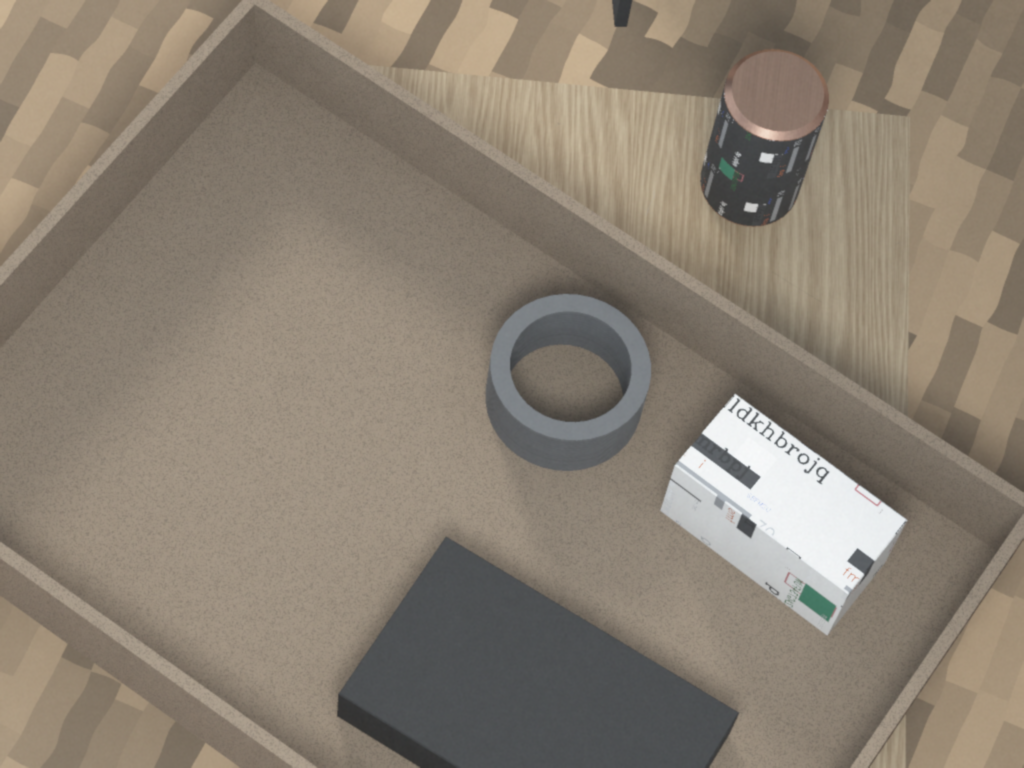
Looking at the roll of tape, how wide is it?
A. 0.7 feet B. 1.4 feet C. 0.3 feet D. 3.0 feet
C.
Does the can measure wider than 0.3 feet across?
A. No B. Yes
A.
